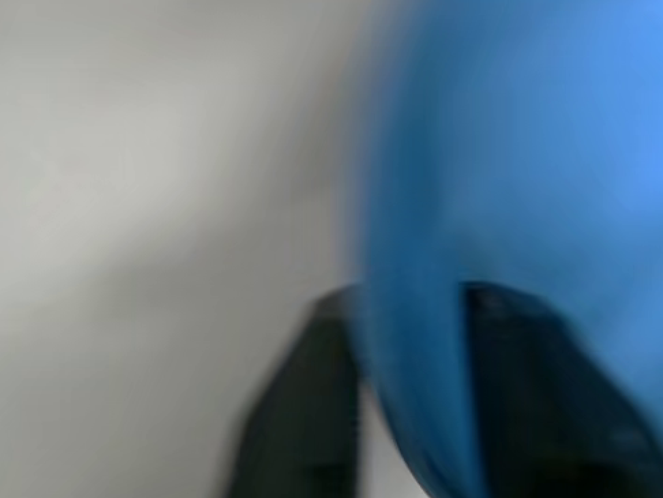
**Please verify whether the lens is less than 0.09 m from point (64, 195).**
Nope

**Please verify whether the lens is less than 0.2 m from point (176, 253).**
Yep

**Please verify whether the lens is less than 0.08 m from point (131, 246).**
Nope

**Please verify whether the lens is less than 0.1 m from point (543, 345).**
Yep

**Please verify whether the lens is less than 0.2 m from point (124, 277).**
Yep

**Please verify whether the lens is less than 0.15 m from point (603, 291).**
Yep

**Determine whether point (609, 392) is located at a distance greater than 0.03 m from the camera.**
Yep

